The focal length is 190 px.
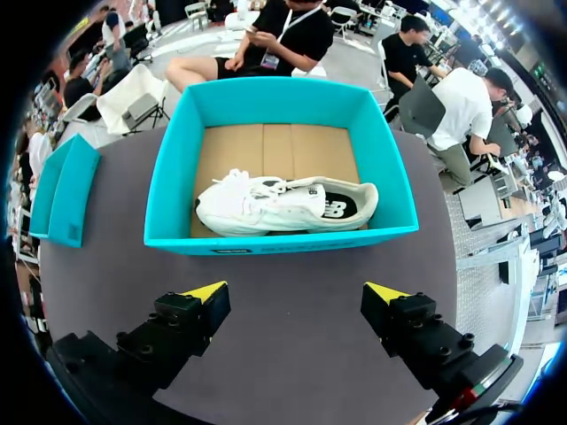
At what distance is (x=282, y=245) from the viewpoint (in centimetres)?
22.5

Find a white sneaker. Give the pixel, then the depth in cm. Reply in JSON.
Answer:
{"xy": [283, 204], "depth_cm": 25.2}

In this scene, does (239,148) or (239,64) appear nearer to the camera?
(239,148)

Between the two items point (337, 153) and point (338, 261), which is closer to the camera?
point (338, 261)

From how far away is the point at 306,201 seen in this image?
0.827 feet

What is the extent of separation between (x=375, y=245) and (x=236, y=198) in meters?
0.282

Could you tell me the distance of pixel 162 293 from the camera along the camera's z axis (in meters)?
0.274

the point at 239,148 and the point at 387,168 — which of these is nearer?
the point at 387,168

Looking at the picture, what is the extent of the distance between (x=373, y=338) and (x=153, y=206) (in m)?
0.453

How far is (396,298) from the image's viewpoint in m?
0.077

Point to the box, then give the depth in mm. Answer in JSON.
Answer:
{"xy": [275, 240], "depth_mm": 198}

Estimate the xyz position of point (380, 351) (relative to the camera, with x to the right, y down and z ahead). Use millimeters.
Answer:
(184, 293, 299)

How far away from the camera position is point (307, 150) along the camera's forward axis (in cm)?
39.2

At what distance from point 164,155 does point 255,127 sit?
23.7 centimetres

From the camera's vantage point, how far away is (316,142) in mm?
401

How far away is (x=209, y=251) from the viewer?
0.263m

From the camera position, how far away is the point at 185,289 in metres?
0.286

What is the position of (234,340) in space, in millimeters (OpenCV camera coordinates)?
(-114, 225, 275)

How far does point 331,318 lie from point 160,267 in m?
0.347
